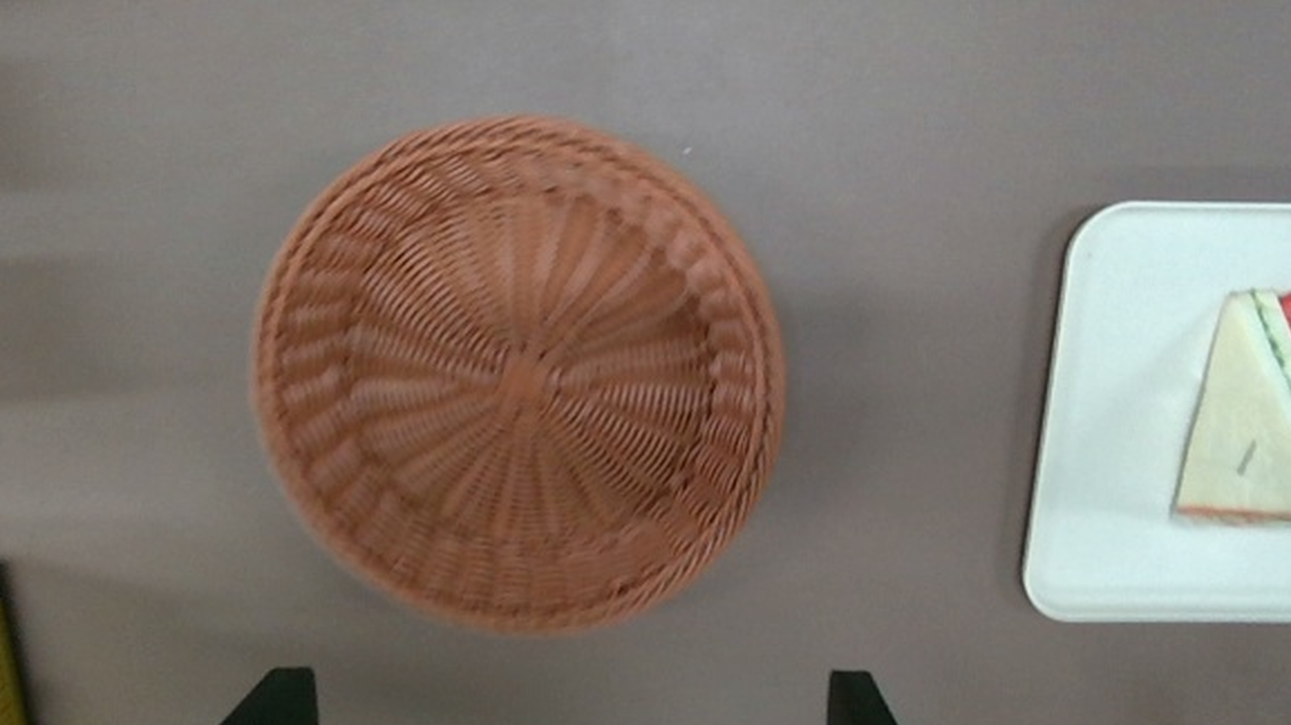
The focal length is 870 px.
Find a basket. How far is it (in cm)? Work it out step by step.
Pixel: (520, 372)
Endpoints: (280, 253), (760, 493)
Size in the image = sqrt((760 - 280)**2 + (493 - 253)**2) = 537 px
Physical size ~ 29.1 cm
Distance = focal length * physical size / size in the image = 870 * 29.1 / 537 = 47.1 cm
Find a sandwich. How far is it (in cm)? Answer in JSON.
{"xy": [1260, 446], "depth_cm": 53.6}
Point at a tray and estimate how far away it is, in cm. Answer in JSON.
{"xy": [1131, 419], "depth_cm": 53.3}
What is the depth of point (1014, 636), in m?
0.57
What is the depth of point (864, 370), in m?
0.53
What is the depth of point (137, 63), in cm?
48.5
